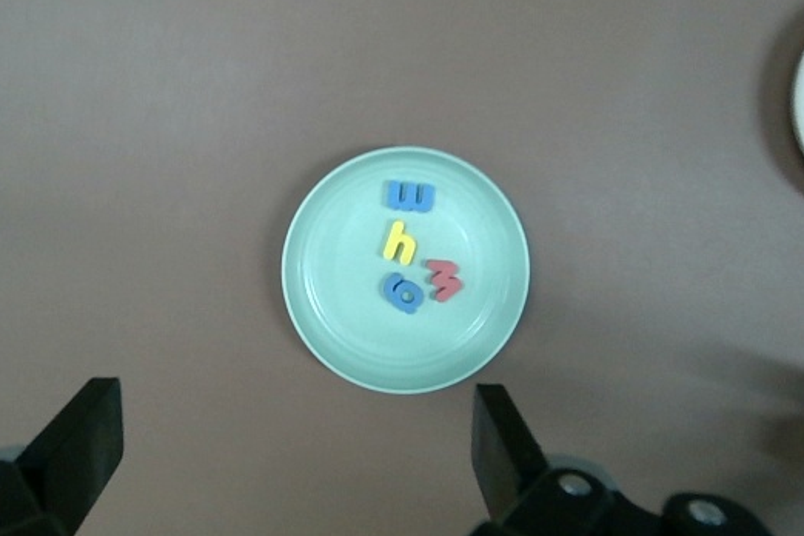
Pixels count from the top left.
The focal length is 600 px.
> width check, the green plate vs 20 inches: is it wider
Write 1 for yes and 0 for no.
0
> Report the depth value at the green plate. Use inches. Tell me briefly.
It's about 19.8 inches away.
